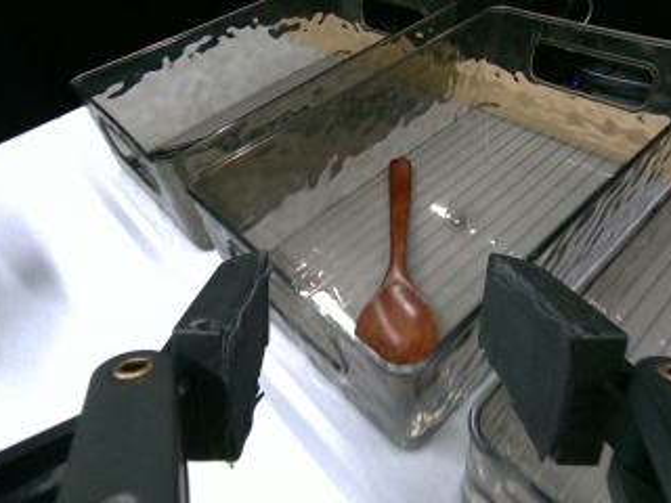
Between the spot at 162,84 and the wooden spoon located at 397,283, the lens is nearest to the wooden spoon located at 397,283.
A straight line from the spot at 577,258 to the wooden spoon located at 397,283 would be 8.6 centimetres long.
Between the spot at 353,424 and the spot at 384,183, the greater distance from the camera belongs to the spot at 384,183.
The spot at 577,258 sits 21.0 centimetres from the camera.
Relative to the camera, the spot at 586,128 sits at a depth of 31.8 centimetres.
